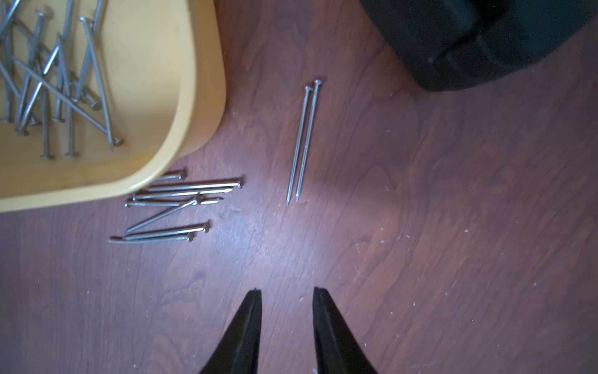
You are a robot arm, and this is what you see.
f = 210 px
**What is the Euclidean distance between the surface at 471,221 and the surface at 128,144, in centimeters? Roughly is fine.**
25 cm

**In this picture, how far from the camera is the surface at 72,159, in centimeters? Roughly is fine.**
16 cm

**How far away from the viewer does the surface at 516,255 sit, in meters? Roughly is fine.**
0.15 m

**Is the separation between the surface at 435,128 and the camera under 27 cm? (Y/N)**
Y

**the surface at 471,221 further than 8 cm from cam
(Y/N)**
Y

